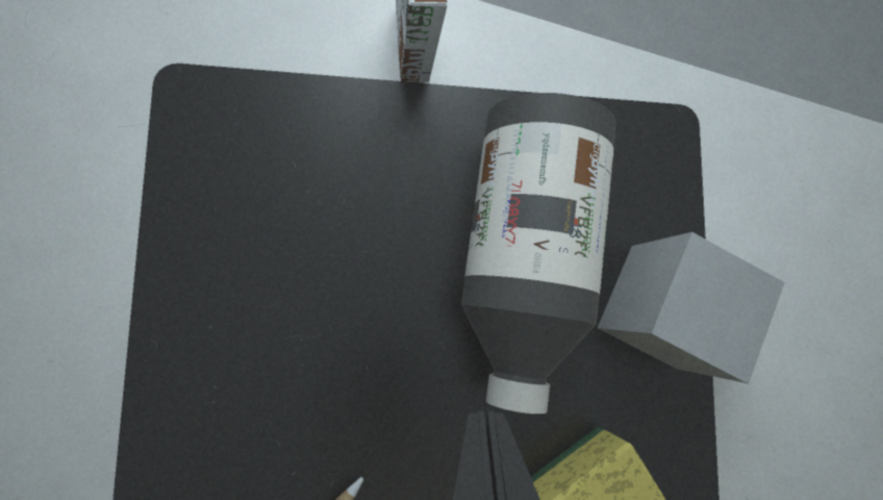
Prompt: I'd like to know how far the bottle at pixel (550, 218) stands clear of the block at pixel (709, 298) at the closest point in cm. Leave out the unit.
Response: 2.1

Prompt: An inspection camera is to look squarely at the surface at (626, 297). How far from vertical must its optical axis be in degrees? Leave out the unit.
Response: 90

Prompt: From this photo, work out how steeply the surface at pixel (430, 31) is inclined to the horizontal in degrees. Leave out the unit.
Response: 90

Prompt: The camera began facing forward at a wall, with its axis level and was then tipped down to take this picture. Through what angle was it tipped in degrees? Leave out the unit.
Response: 80

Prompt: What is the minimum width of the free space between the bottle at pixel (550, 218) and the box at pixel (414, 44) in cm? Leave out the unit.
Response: 4.2

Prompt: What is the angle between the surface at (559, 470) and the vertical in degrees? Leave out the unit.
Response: 1

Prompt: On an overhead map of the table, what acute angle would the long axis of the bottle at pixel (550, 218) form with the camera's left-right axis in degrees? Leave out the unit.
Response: 82

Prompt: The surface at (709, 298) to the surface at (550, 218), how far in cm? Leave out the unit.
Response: 9.3

